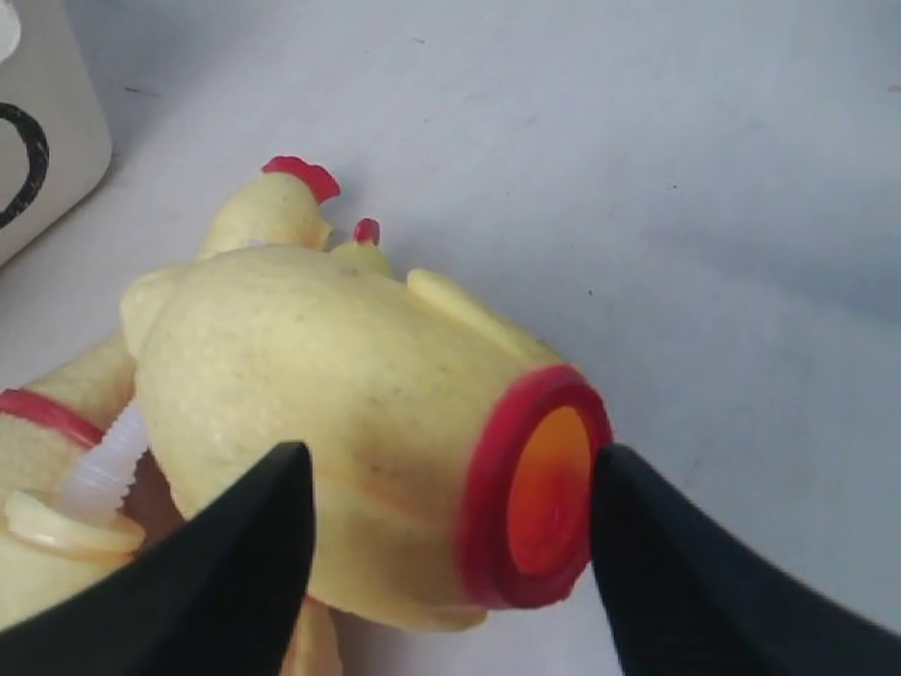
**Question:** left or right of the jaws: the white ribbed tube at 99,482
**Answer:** Left.

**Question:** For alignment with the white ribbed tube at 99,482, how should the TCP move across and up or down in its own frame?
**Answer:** 104mm left / 48mm down.

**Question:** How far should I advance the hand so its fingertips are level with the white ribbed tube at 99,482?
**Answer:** About 72mm.

